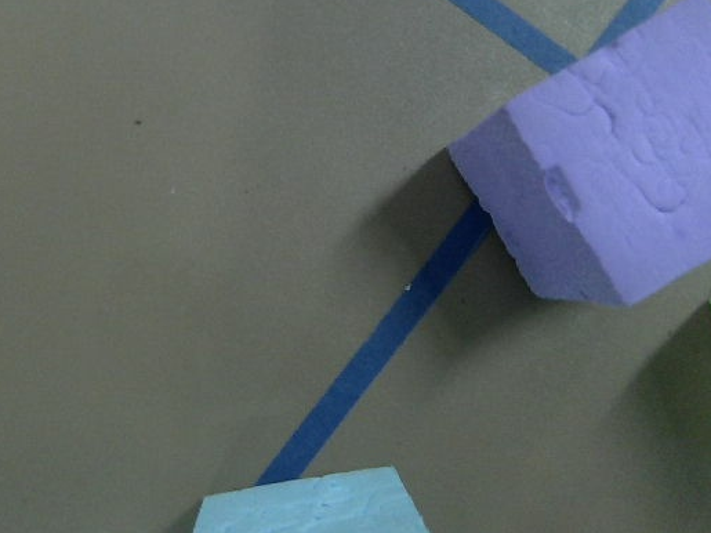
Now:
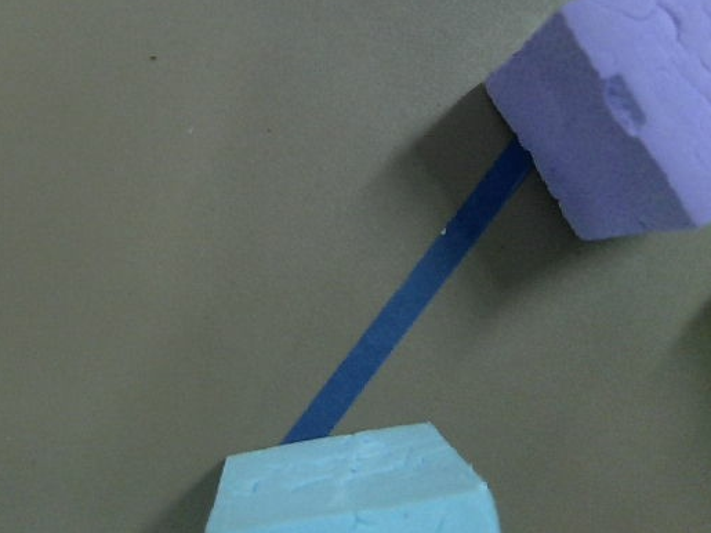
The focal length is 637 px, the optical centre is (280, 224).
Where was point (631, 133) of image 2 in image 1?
[568, 219]
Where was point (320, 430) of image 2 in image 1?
[292, 472]
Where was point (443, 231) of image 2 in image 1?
[408, 287]
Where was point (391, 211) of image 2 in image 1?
[360, 268]
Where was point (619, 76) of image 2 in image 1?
[557, 167]
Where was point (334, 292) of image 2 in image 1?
[306, 343]
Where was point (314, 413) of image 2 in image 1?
[286, 456]
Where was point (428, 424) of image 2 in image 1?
[391, 468]
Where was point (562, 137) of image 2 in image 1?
[514, 208]
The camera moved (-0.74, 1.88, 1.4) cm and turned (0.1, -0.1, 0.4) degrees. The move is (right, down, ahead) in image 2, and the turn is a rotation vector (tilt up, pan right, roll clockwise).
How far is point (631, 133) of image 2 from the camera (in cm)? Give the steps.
In image 1: (568, 219)
Lens distortion: small
Corrected for the turn = (568, 219) rotated by (-0.1, 0.1, -0.4) degrees = (569, 218)
Shift in y = 218 − 133 = 85 px
Pixels from centre = 218 − 224 = -6 px
Depth = (focal length × move down − pixels from centre × move ahead) / shift = (637 × 1.88 − (-6) × 1.4) / 85 = (1197.56 − (-8.4)) / 85 = 1205.96 / 85 = 14.2 cm
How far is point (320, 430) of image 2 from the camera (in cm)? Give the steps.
In image 1: (292, 472)
Lens distortion: small
Corrected for the turn = (292, 472) rotated by (-0.1, 0.1, -0.4) degrees = (295, 473)
Shift in y = 473 − 430 = 43 px
Pixels from centre = 473 − 224 = 249 px
Depth = (focal length × move down − pixels from centre × move ahead) / shift = (637 × 1.88 − 249 × 1.4) / 43 = (1197.56 − 348.6) / 43 = 848.96 / 43 = 19.7 cm
